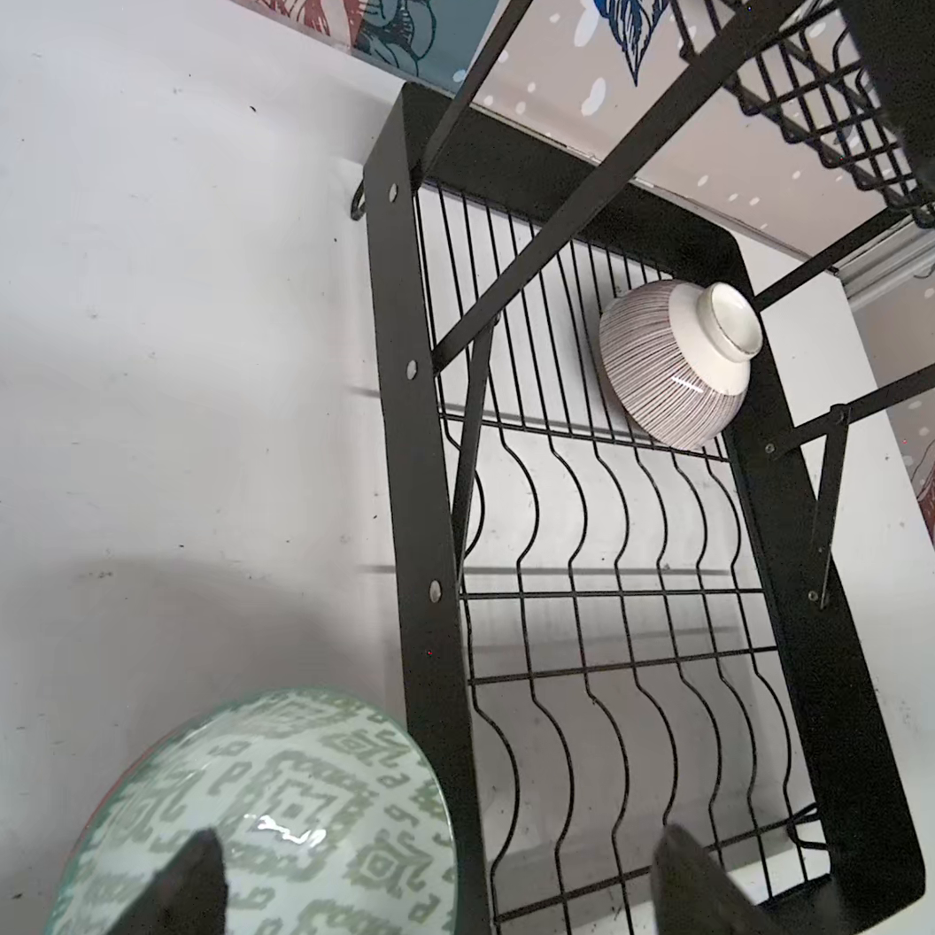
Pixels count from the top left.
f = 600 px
**Grasp planning: width of the striped bowl in cm? Reply in plain English.**
Probably around 9.9 centimetres.

**What's the distance from my viewpoint to the striped bowl in cm? Reply in plain English.**
Approximately 36.4 centimetres.

